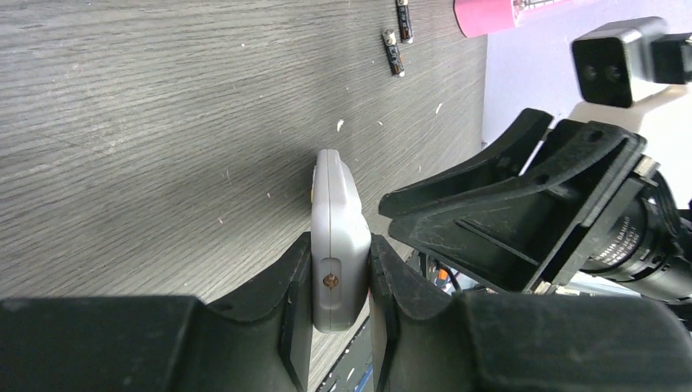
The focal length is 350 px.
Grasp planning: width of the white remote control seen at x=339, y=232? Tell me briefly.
About 2.0 cm, judging by the image.
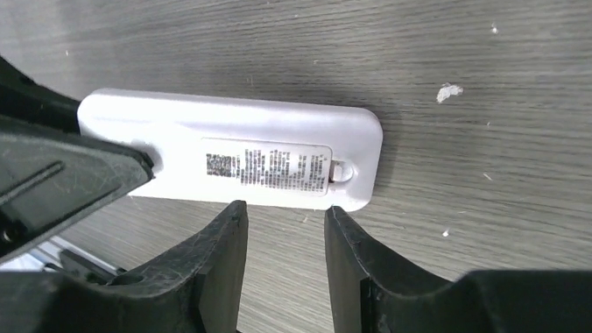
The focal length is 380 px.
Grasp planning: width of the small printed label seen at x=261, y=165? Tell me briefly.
About 2.0 cm, judging by the image.
